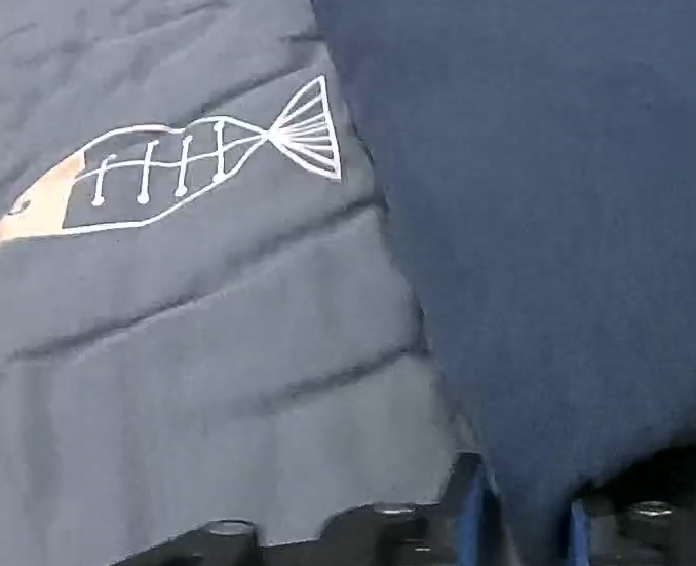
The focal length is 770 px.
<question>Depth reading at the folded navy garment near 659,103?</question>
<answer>approximately 19.7 cm</answer>
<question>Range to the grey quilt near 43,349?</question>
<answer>approximately 21.1 cm</answer>
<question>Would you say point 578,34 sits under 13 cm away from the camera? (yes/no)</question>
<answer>no</answer>
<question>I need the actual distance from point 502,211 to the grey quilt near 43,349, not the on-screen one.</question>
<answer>approximately 13.5 cm</answer>
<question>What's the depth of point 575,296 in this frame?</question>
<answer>approximately 16.1 cm</answer>
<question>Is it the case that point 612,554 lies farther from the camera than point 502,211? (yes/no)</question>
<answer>no</answer>
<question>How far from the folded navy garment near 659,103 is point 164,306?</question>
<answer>approximately 14.9 cm</answer>
